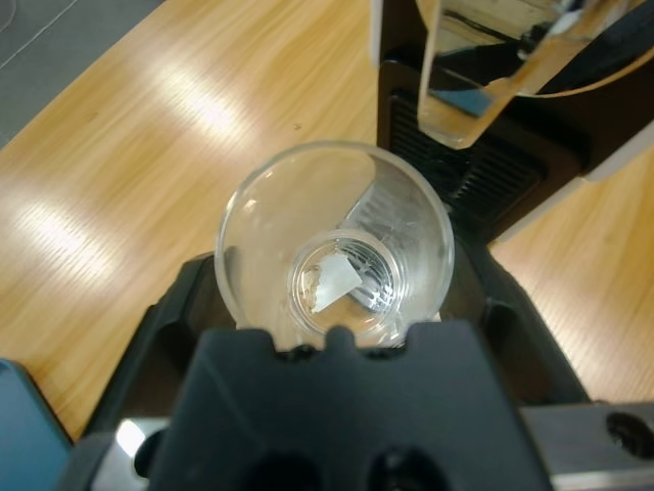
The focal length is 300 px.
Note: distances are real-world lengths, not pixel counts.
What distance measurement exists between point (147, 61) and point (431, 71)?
0.34 meters

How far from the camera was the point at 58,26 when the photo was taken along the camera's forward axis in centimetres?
147.6

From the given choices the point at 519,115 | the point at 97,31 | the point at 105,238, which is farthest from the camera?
the point at 97,31

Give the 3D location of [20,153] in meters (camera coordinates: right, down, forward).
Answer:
(-0.298, -0.106, 0.278)

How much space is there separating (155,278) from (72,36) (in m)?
2.03

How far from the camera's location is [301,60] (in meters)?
0.28

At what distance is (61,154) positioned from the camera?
27.3cm

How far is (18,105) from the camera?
134.7 centimetres

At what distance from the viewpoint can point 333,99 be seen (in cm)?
26.7

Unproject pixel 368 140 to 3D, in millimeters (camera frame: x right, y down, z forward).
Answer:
(29, -104, 254)

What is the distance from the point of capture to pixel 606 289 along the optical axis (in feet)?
0.67

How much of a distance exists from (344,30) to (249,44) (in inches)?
3.66

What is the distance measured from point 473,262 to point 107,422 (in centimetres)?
9.7

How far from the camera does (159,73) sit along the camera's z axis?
0.29 meters

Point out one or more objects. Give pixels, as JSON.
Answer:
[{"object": "glass", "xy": [334, 256]}]

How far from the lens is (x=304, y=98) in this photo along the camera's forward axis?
10.62 inches

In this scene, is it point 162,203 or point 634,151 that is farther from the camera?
point 162,203
